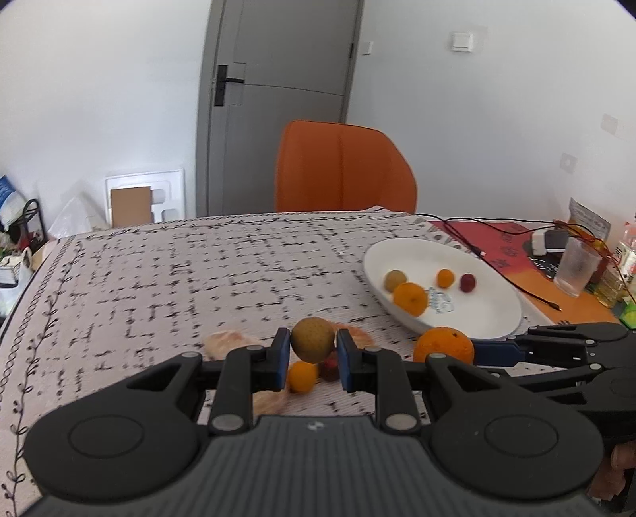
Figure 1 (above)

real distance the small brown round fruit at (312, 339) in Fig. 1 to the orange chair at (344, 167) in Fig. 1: 779 mm
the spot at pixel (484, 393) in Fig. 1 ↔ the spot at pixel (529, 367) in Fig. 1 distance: 286 mm
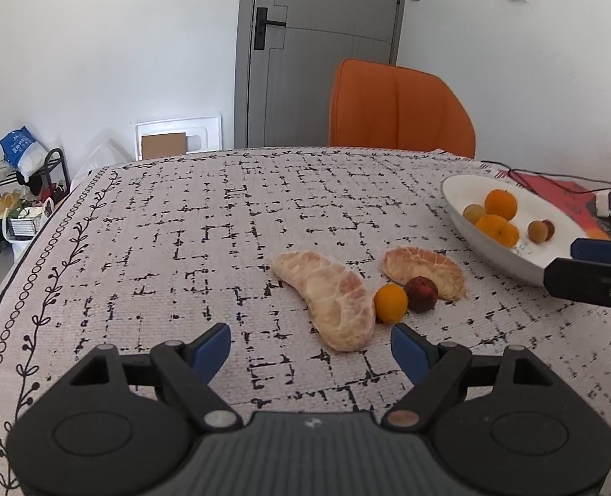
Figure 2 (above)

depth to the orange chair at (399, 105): 762 mm
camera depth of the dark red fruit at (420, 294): 199 mm
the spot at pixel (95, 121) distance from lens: 1279 mm
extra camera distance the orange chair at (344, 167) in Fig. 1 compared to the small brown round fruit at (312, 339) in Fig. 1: 703 mm
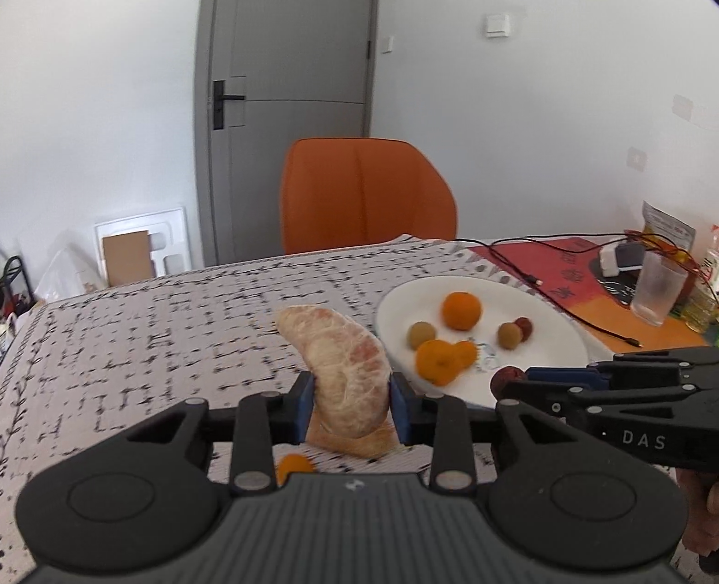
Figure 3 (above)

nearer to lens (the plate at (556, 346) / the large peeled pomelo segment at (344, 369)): The large peeled pomelo segment
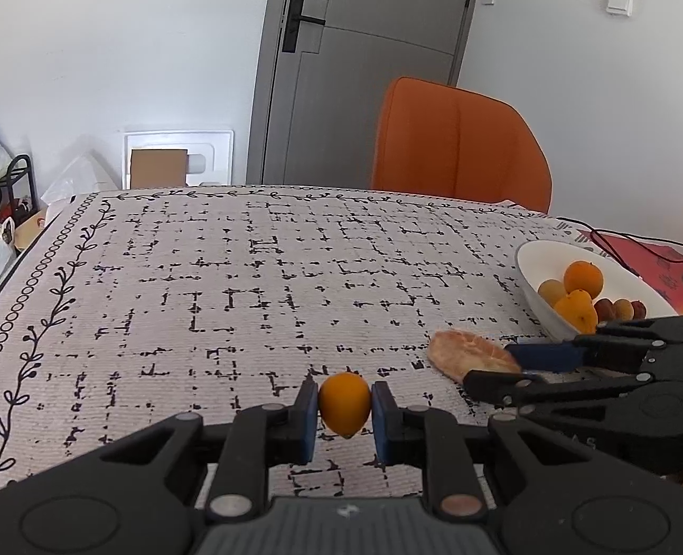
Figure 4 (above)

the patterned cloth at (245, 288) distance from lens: 274 mm
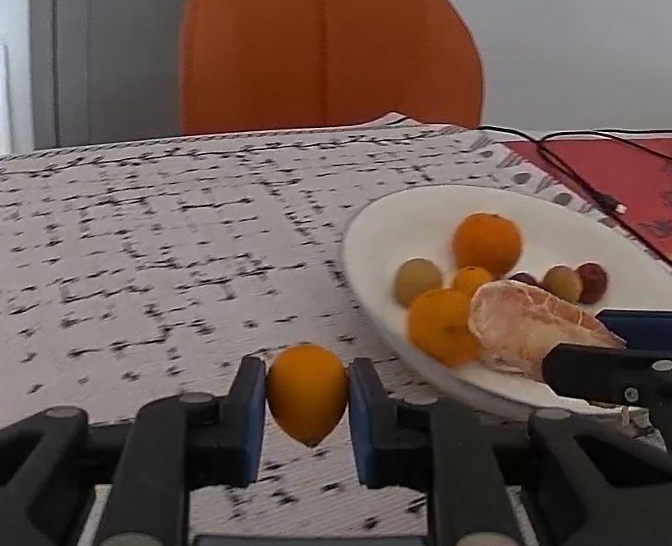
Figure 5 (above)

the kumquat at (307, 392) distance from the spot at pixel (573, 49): 1093 mm
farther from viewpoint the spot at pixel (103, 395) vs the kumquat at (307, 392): The spot at pixel (103, 395)
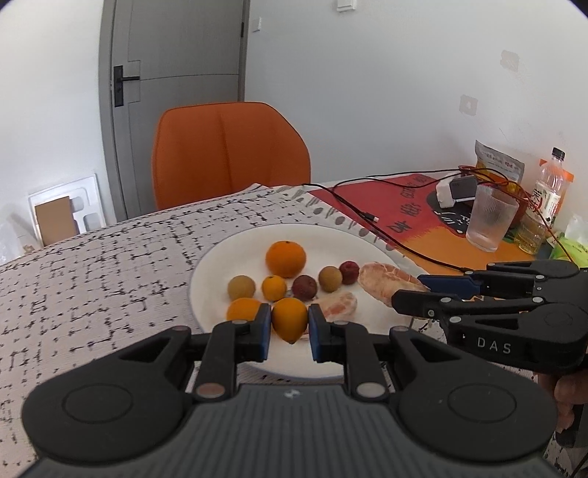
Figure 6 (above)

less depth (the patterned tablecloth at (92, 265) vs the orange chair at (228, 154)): The patterned tablecloth
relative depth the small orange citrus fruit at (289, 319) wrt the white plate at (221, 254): -142 mm
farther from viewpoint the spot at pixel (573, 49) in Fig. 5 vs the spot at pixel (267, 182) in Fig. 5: The spot at pixel (573, 49) in Fig. 5
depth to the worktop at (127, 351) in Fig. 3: 277 mm
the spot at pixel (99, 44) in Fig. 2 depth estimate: 1049 mm
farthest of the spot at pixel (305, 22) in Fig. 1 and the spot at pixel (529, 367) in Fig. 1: The spot at pixel (305, 22) in Fig. 1
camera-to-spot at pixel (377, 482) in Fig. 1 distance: 42 mm
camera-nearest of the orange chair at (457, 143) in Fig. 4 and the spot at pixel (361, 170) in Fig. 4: The orange chair at (457, 143) in Fig. 4
